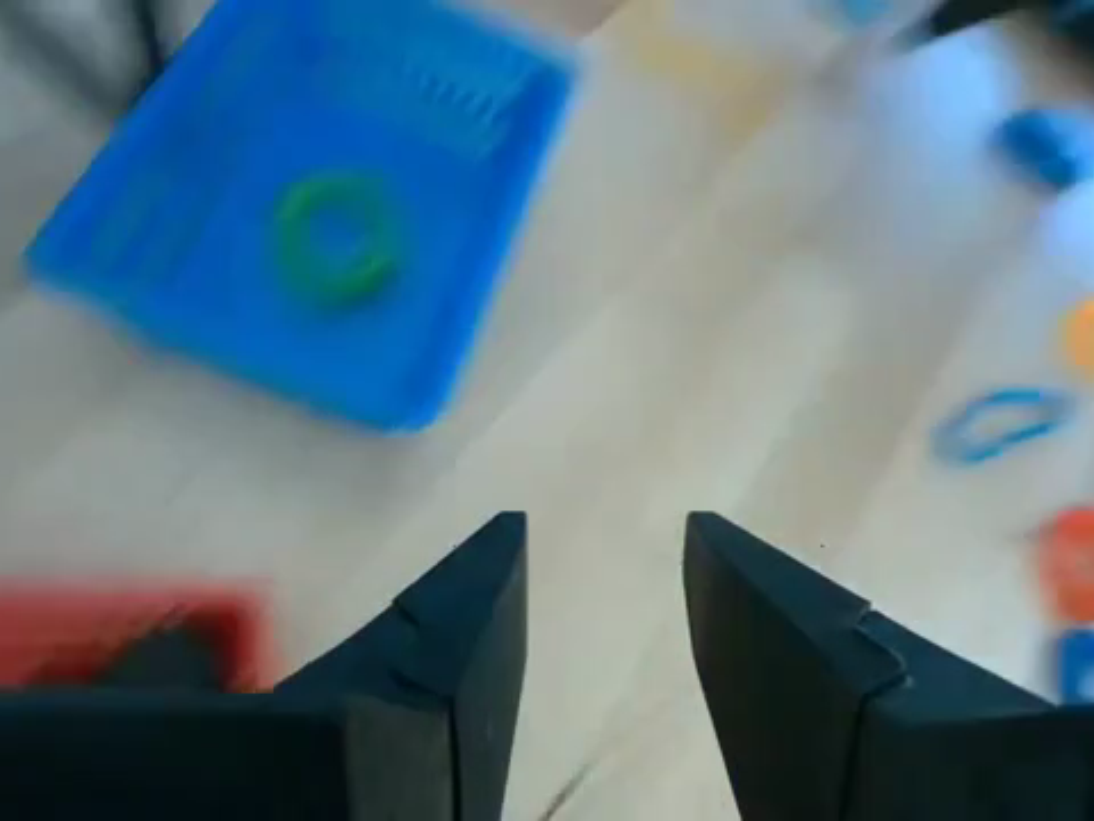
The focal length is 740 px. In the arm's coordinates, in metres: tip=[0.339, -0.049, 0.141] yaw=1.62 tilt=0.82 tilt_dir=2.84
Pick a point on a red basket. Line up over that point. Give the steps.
Red basket: at (5, 644)
Spot straight below the gripper: (415, 648)
Offset right in the image ≈ -0.106 m
Offset up in the image ≈ -0.006 m
Image right, in the arm's axes = (cos(yaw), sin(yaw)) = (cos(1.62), sin(1.62)) = (-0.049, 0.999)
Image up, in the arm's axes = (-sin(yaw), cos(yaw)) = (-0.999, -0.049)
Move = offset right · image right + offset up · image up = -0.106 · (-0.049, 0.999) + (-0.006) · (-0.999, -0.049) = (0.011, -0.106) m
New position = tip + move = (0.339, -0.049) + (0.011, -0.106) = (0.350, -0.155) m
Distance to move = √(0.011² + (-0.106)²) = 0.107 m
Lined up already (within 0.02 m)? 0.107 ≥ 0.02, so no
